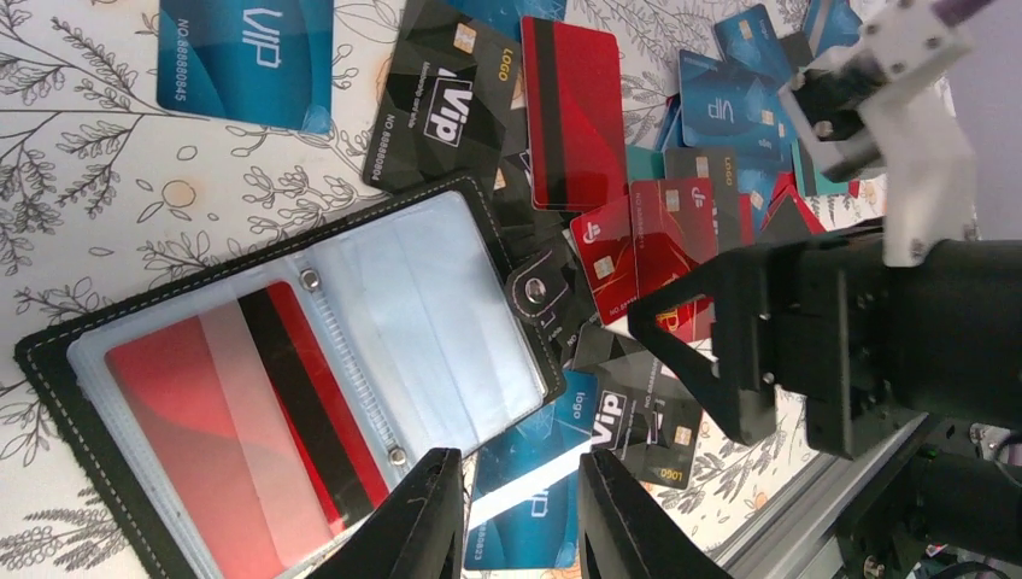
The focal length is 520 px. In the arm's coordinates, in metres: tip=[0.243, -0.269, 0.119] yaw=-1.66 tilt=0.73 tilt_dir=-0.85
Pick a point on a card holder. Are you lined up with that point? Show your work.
Card holder: at (253, 392)
Where the gripper would land if lowered straight down: (370, 405)
Error right in the image ≈ -0.038 m
Error up in the image ≈ 0.008 m
Image right, in the arm's axes = (cos(yaw), sin(yaw)) = (cos(-1.66), sin(-1.66)) = (-0.089, -0.996)
Image up, in the arm's axes = (-sin(yaw), cos(yaw)) = (0.996, -0.089)
Move = error right * image right + error up * image up = -0.038 * (-0.089, -0.996) + 0.008 * (0.996, -0.089) = (0.011, 0.037) m
Goal = tip + move = (0.243, -0.269) + (0.011, 0.037) = (0.254, -0.232) m
Distance to move = sqrt(0.011^2 + 0.037^2) = 0.039 m
Lined up (within 0.02 m)? 0.039 >= 0.02, so no
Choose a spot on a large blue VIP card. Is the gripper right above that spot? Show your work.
Large blue VIP card: at (246, 48)
Where the gripper would land if lowered straight down: (370, 405)
Error right in the image ≈ -0.041 m
Error up in the image ≈ 0.125 m
Image right, in the arm's axes = (cos(yaw), sin(yaw)) = (cos(-1.66), sin(-1.66)) = (-0.089, -0.996)
Image up, in the arm's axes = (-sin(yaw), cos(yaw)) = (0.996, -0.089)
Move = error right * image right + error up * image up = -0.041 * (-0.089, -0.996) + 0.125 * (0.996, -0.089) = (0.128, 0.030) m
Goal = tip + move = (0.243, -0.269) + (0.128, 0.030) = (0.371, -0.239) m
Distance to move = sqrt(0.128^2 + 0.030^2) = 0.131 m
Lined up (within 0.02 m)? 0.131 >= 0.02, so no
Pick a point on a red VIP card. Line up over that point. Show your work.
Red VIP card: at (573, 57)
Where the gripper would land if lowered straight down: (370, 405)
Error right in the image ≈ 0.096 m
Error up in the image ≈ 0.153 m
Image right, in the arm's axes = (cos(yaw), sin(yaw)) = (cos(-1.66), sin(-1.66)) = (-0.089, -0.996)
Image up, in the arm's axes = (-sin(yaw), cos(yaw)) = (0.996, -0.089)
Move = error right * image right + error up * image up = 0.096 * (-0.089, -0.996) + 0.153 * (0.996, -0.089) = (0.144, -0.109) m
Goal = tip + move = (0.243, -0.269) + (0.144, -0.109) = (0.387, -0.378) m
Distance to move = sqrt(0.144^2 + (-0.109)^2) = 0.181 m
Lined up before the move (within 0.02 m)? 0.181 >= 0.02, so no
